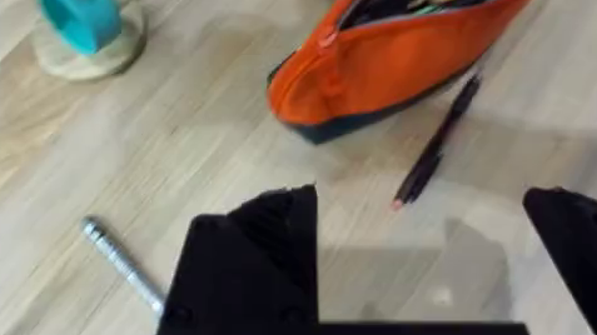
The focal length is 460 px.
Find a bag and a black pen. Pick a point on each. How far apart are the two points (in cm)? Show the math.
Bag: pixel (423, 14), depth ~ 31.4 cm
Black pen: pixel (428, 160), depth ~ 37.2 cm
Offset across the image ~ 10.2 cm
Depth offset = 37.2 - 31.4 = 5.8 cm
Total distance = sqrt(offset across the image**2 + depth offset**2) = sqrt(10.2**2 + 5.8**2) = 11.7 cm
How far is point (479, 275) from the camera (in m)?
0.35
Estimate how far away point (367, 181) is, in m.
0.38
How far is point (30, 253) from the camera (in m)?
0.37
